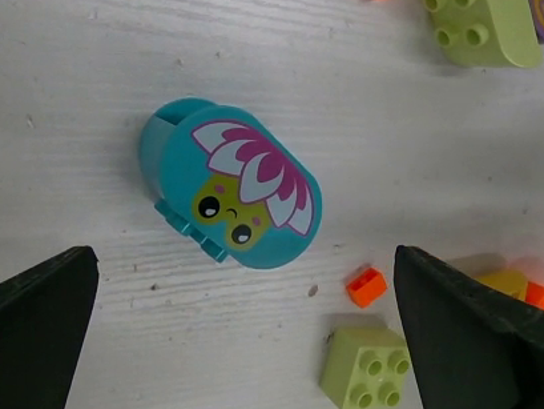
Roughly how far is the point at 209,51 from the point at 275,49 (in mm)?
26

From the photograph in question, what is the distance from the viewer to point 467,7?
0.194m

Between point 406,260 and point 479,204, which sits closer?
point 406,260

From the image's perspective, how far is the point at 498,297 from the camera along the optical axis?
10.1cm

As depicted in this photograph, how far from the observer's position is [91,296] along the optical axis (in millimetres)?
144

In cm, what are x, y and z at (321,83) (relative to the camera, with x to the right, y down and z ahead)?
(1.9, -4.7, 20.4)

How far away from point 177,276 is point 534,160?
191 mm

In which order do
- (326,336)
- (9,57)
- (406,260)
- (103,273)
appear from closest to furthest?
(406,260) < (9,57) < (103,273) < (326,336)

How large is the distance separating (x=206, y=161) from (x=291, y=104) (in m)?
0.057

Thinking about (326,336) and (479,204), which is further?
(479,204)

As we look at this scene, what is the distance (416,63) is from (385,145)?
0.037m

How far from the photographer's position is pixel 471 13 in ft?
0.648

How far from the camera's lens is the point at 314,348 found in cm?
23.7

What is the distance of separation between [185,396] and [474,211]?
162 mm

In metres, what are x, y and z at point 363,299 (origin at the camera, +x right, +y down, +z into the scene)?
(0.041, 0.042, 0.234)

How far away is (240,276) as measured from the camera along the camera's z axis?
0.691 ft

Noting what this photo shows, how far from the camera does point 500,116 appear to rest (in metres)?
0.251

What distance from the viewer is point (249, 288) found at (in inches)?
8.42

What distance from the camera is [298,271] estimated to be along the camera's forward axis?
0.223 metres

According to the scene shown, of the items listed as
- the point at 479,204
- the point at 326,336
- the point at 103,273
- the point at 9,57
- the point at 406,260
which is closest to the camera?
the point at 406,260

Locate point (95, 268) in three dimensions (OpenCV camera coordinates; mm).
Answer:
(-51, 18, 150)

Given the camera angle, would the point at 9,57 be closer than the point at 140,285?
Yes

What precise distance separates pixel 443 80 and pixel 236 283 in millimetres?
126
